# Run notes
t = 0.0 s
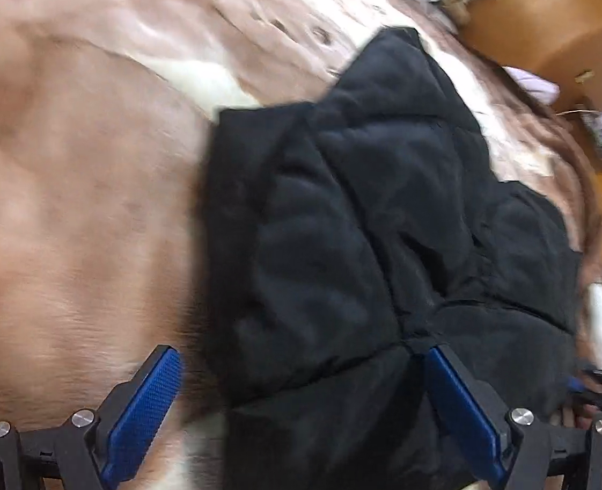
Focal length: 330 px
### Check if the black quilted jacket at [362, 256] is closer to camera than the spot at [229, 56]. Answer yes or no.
yes

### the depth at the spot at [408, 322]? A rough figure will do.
Around 0.13 m.

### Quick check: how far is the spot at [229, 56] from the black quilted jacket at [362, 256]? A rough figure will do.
That's roughly 0.20 m.

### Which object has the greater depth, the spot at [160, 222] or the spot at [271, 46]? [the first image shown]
It would be the spot at [271, 46].

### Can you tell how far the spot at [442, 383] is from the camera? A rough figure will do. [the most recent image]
0.10 m or so.

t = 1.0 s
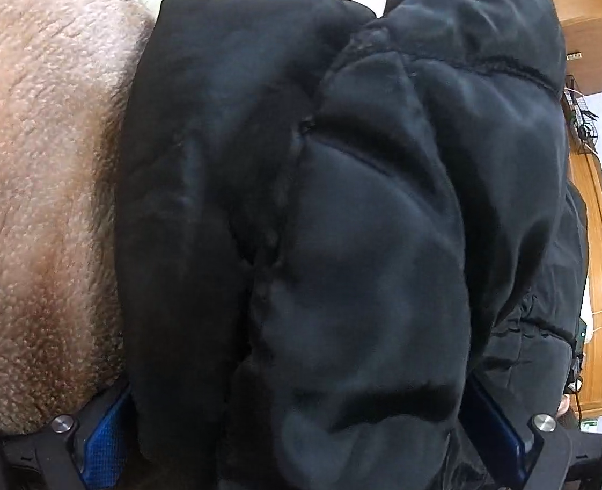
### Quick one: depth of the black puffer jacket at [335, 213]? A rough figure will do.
It's 0.06 m away.

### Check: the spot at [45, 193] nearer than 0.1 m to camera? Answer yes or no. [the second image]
yes

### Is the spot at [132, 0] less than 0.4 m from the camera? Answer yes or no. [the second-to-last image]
yes

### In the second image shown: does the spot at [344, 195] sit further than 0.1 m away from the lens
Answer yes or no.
no

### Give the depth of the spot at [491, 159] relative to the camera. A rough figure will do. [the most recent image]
Depth: 0.06 m.

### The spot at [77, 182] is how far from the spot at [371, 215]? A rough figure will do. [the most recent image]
Roughly 0.08 m in a straight line.

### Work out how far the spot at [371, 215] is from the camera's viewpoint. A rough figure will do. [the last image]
It's roughly 0.06 m from the lens.

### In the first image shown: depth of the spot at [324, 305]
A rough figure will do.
Depth: 0.12 m.

